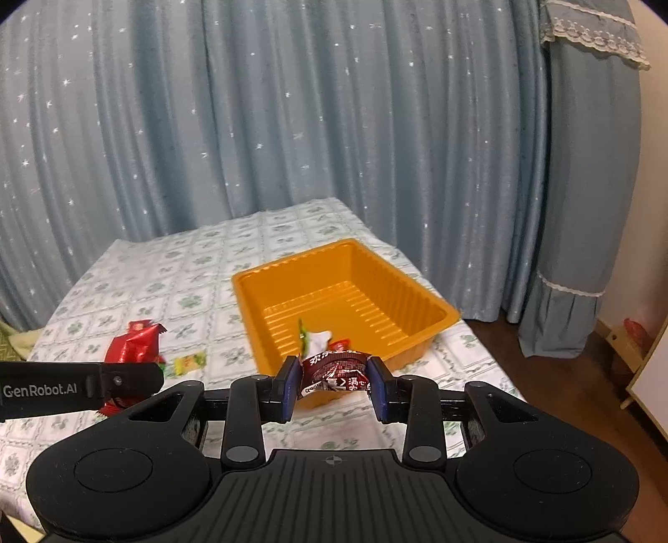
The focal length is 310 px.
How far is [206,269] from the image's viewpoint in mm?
644

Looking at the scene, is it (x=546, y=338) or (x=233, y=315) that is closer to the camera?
(x=233, y=315)

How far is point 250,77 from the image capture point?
781 mm

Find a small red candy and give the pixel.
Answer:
(339, 345)

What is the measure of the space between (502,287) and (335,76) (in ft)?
3.88

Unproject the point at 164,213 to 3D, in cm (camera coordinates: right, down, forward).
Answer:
(-57.3, -25.9, 93.5)

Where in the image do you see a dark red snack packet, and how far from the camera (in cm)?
[336,376], 13.0 cm

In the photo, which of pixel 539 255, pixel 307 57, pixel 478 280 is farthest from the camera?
pixel 478 280

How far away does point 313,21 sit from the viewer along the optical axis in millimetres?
691

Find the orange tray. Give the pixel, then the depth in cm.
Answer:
(376, 267), 45.8 cm

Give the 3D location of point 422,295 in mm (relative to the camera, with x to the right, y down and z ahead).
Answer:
(108, 7, 367)

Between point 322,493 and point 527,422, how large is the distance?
52 millimetres

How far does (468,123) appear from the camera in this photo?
1.02 metres

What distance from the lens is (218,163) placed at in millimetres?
862

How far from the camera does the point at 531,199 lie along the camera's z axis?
1.10 metres

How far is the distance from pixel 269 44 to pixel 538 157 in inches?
42.67

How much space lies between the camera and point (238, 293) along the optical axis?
43.0 cm

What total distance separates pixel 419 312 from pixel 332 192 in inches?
27.93

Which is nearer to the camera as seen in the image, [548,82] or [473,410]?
[473,410]

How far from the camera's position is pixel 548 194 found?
101.8 cm
